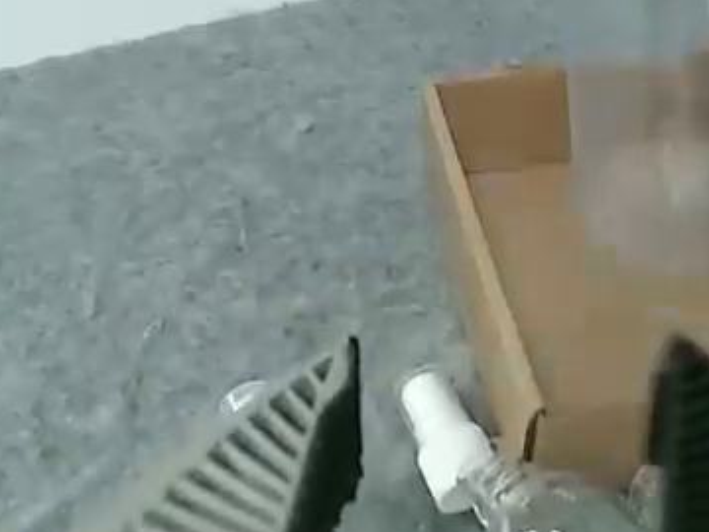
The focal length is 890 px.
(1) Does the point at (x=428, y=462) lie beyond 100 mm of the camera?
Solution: Yes.
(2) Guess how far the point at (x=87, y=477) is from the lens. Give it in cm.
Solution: 27.5
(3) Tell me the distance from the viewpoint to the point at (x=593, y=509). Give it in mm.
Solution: 243
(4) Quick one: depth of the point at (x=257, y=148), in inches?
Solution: 17.1
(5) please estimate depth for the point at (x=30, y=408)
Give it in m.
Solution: 0.295
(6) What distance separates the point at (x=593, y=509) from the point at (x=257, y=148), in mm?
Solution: 254
